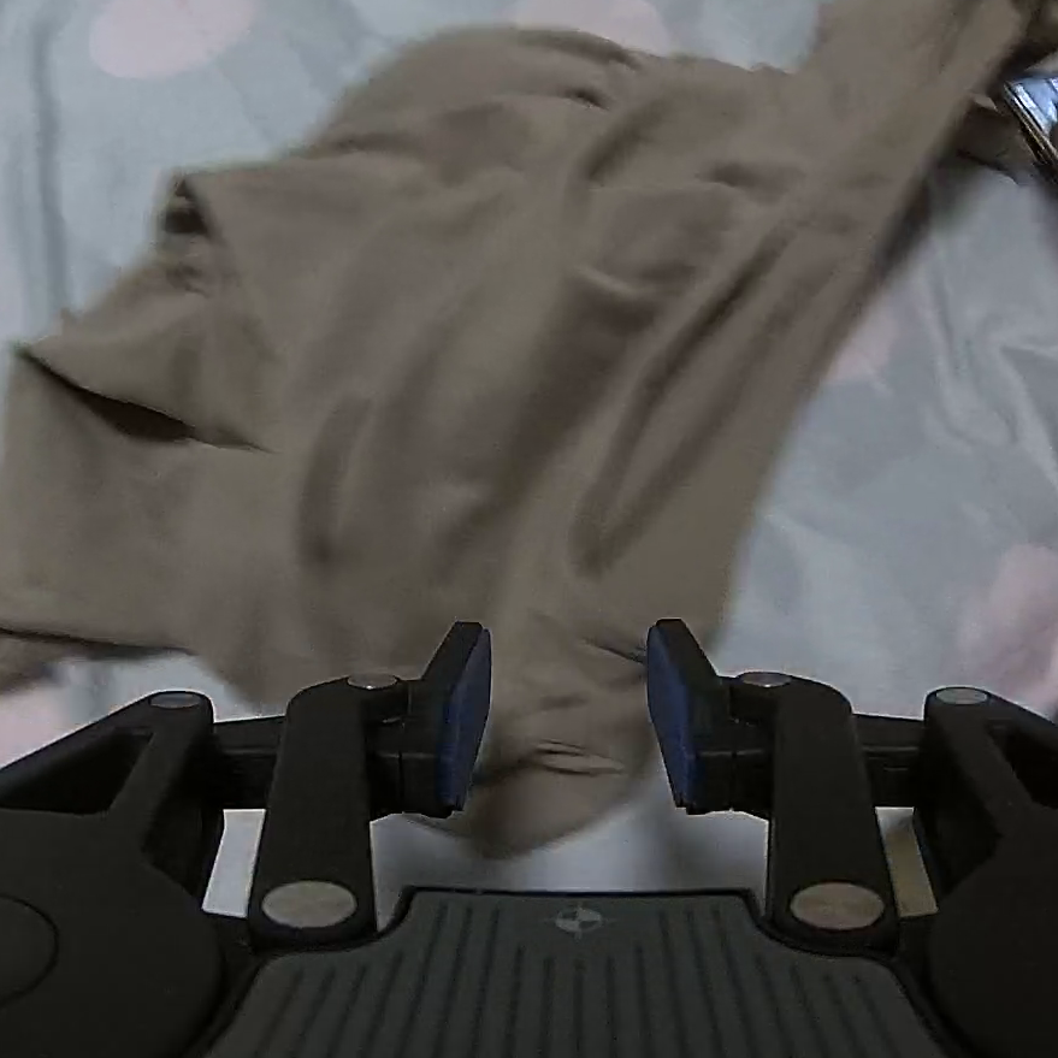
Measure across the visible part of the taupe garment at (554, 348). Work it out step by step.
True span ≈ 20.0 cm
Edge pixels: (212, 171), (772, 461)
Apparent span = √((772 - 212)² + (461 - 171)²) = 631 px
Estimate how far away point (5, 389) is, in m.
0.23
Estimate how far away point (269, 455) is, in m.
0.24
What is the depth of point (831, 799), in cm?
7.4
